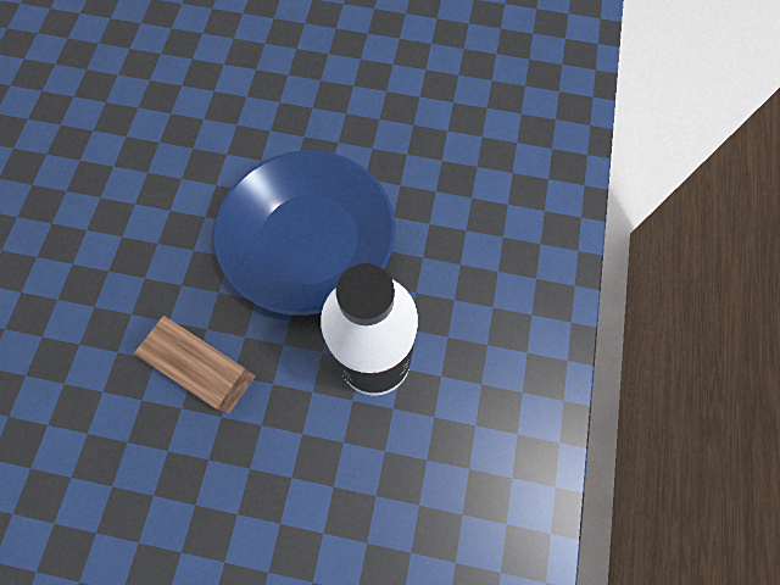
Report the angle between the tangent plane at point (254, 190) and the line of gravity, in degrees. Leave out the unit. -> 52
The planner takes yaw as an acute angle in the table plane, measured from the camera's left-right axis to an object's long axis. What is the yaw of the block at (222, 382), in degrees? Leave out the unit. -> 32
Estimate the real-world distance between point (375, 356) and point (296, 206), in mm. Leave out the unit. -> 224
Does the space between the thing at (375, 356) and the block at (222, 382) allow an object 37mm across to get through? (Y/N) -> Y
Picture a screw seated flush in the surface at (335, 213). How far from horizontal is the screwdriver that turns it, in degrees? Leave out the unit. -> 90
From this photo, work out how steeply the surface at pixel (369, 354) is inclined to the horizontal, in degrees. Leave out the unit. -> 65
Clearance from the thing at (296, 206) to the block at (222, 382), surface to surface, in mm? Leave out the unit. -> 47
